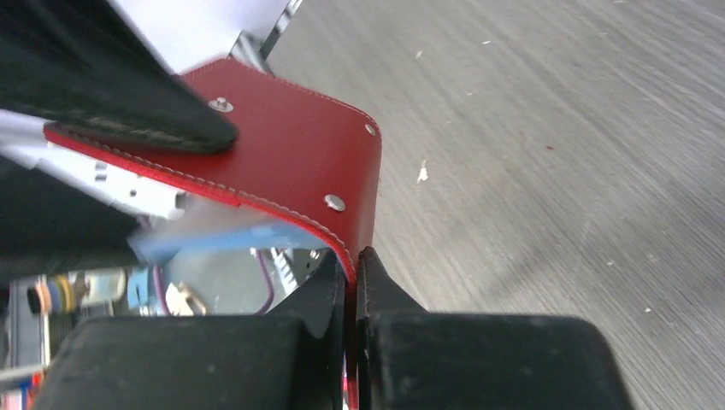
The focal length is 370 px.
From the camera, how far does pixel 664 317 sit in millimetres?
229

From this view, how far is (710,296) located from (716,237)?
0.116 ft

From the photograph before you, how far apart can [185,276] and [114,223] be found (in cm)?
57.9

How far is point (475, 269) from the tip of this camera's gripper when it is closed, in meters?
0.194

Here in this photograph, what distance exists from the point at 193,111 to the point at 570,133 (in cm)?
26.5

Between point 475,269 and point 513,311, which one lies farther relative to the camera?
point 475,269

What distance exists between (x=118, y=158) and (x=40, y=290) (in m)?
3.586

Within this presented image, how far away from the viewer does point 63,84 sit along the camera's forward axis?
0.081m

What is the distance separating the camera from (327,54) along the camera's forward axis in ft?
1.497

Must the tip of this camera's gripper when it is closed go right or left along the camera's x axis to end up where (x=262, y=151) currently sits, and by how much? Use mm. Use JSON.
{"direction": "left", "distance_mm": 28}

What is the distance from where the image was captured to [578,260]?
0.262 metres

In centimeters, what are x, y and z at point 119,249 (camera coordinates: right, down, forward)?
(-8.2, 1.4, 12.6)

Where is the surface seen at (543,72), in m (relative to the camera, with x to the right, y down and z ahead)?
(0.145, -0.107, 0.287)

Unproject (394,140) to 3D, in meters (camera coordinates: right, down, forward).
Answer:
(0.037, -0.071, 0.378)

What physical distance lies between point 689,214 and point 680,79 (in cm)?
8.6

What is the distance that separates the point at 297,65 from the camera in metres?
0.495

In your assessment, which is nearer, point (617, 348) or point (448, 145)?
point (617, 348)

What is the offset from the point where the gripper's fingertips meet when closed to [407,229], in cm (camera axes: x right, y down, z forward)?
(5.1, 0.1, 21.0)

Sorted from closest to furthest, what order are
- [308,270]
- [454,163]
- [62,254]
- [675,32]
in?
1. [62,254]
2. [675,32]
3. [454,163]
4. [308,270]

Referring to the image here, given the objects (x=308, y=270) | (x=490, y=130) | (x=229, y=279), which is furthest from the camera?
(x=229, y=279)

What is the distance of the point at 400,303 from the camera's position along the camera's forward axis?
3.38 inches

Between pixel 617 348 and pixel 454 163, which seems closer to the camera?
pixel 617 348

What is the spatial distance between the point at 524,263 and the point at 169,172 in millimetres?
265

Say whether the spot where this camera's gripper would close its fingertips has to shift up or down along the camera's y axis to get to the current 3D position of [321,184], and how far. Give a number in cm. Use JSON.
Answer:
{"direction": "up", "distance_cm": 2.6}

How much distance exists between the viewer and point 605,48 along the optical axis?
10.23 inches

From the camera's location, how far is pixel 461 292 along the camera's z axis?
31.9 centimetres

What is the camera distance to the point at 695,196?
22.3cm
